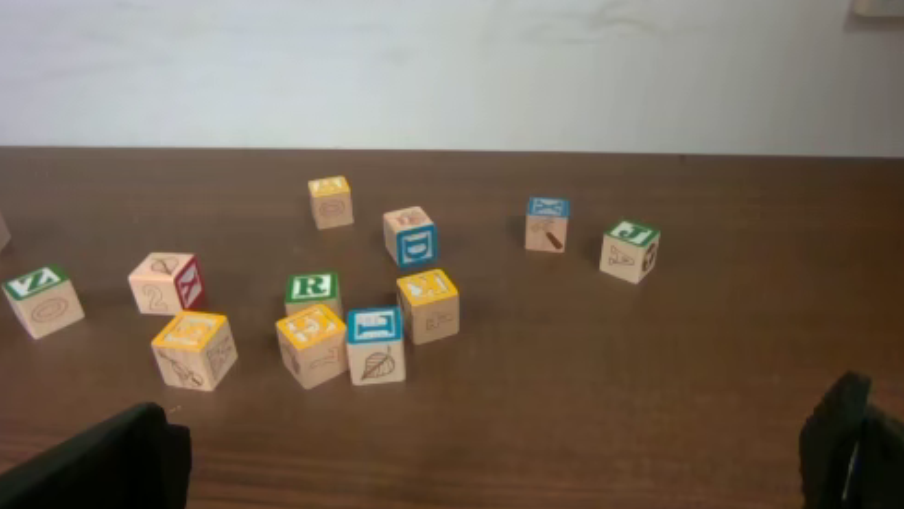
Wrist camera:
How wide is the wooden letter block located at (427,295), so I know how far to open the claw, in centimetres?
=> About 3.4 cm.
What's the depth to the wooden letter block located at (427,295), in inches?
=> About 14.3 in.
